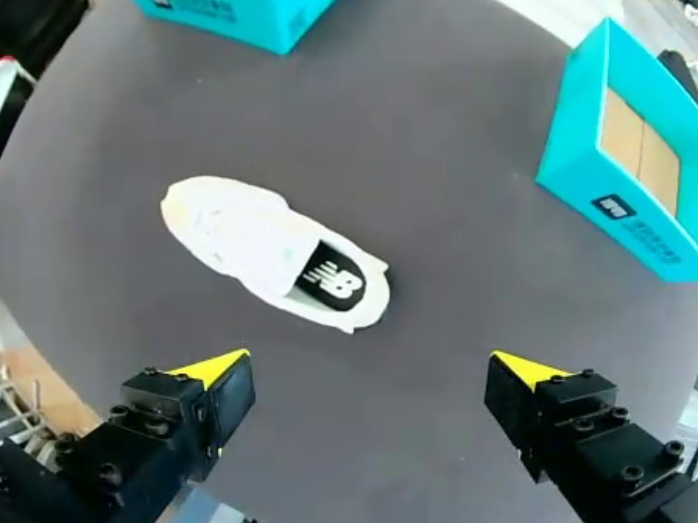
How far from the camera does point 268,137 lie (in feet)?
1.320

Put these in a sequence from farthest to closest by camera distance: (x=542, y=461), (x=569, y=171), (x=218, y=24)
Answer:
(x=218, y=24)
(x=569, y=171)
(x=542, y=461)

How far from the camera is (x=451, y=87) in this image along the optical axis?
1.344 feet

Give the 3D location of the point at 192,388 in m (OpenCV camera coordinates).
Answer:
(-0.043, 0.035, 0.079)

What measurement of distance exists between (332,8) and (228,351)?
0.535 m

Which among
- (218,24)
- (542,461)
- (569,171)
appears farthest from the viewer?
(218,24)

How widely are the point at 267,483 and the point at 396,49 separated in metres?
0.661

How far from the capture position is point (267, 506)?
1.239ft

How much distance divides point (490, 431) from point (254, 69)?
2.041 feet

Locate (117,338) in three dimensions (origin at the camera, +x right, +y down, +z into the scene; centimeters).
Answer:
(-34.1, 11.9, 38.7)

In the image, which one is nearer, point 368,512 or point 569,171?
point 569,171

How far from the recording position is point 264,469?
0.382m

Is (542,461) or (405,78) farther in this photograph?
(405,78)

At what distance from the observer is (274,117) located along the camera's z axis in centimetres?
40.3

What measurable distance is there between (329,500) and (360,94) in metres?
0.575

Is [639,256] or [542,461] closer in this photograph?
[542,461]

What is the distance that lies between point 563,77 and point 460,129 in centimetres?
25.4

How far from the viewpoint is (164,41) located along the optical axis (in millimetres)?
408

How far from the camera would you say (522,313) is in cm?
39.7

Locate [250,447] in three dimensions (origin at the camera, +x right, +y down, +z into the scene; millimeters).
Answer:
(-138, 255, 383)

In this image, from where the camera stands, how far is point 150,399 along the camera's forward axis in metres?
0.068

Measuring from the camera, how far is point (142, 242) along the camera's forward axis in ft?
1.293

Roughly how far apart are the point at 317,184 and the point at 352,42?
0.763 feet
